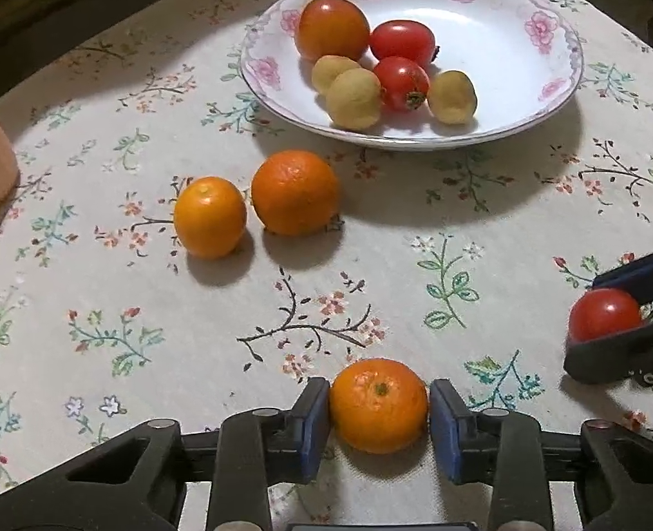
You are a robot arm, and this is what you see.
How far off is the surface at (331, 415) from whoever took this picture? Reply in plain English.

Seen from the camera, the surface at (331, 415) lies at a depth of 15.2 centimetres.

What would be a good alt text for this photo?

Black gripper jaws hold a small orange fruit over a flowery cloth, with more fruit and a plate nearby.

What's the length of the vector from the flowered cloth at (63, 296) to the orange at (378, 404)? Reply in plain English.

Between the flowered cloth at (63, 296) and the orange at (378, 404), the distance is 16.0 centimetres.

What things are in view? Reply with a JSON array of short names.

["plate", "orange citrus fruits", "small red tomato-like fruits", "small yellowish-brown round fruits", "patterned cloth", "black gripper jaws"]

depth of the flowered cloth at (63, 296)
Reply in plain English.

The scene depth at the flowered cloth at (63, 296) is 20.8 centimetres.

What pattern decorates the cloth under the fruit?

It has scattered sprigs of small flowers, leaves and branching stems.

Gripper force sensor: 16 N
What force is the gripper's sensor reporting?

The gripper's force sensor reports 16 N.

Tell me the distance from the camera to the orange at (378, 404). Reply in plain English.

The range from the camera to the orange at (378, 404) is 14.3 centimetres.

